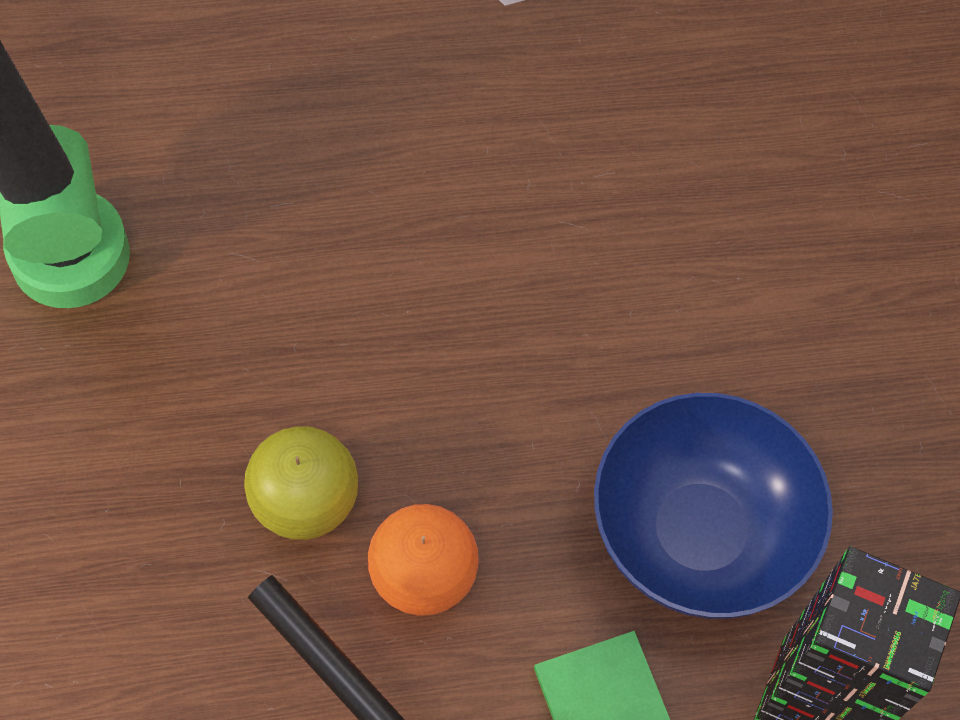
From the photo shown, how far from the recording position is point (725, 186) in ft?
4.463

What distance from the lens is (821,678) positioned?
40.69 inches

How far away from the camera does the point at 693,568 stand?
3.982ft

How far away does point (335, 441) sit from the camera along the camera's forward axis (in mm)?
1188

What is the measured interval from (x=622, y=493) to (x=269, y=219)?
0.363m

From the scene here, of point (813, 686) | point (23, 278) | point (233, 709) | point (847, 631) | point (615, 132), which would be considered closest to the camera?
point (847, 631)

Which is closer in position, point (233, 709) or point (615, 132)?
point (233, 709)

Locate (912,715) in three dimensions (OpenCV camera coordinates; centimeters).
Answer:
(30.6, 25.2, 117.6)

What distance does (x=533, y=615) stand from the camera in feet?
3.933

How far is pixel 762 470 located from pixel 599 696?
0.691 feet

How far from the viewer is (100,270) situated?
4.165 ft

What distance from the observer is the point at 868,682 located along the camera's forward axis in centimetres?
100.5

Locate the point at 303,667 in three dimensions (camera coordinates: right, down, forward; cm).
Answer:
(-12.5, 21.8, 117.7)

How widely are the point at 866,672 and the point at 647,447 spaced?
29.0cm

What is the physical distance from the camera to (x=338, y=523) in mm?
1188

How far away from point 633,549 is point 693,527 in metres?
0.052

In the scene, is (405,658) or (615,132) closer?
(405,658)
